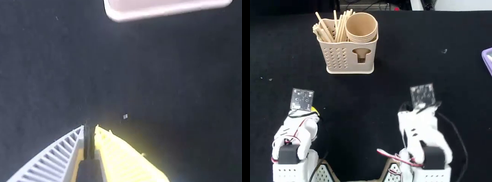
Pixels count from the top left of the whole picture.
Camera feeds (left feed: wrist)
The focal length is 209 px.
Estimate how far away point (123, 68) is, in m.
0.213
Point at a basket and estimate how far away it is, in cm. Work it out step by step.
Position in the image: (168, 5)
Endpoints: (104, 4), (229, 4)
Span in the image = 229 - 104 = 125 px
True span ≈ 13.7 cm
Depth = focal length · true span / span in the image = 209 · 13.7 / 125 = 22.9 cm
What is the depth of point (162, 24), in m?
0.230
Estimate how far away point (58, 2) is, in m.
0.255
